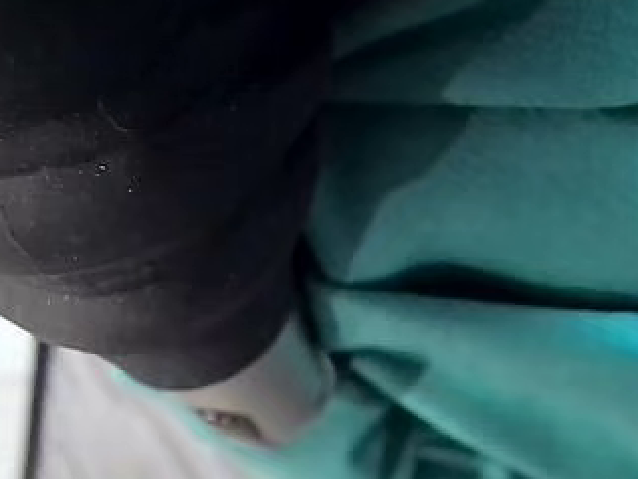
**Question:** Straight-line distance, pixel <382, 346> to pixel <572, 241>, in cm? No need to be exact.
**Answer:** I'd say 3 centimeters.

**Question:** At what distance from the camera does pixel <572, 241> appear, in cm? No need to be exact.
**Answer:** Somewhere near 8 centimeters.

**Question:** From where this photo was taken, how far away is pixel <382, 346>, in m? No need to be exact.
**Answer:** 0.10 meters or so.

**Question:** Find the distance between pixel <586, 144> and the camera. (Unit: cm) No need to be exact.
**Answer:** Approximately 8 centimeters.

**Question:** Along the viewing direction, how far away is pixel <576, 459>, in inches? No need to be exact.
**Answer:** I'd estimate 4 inches.

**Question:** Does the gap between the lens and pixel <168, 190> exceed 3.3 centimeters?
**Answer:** Yes.

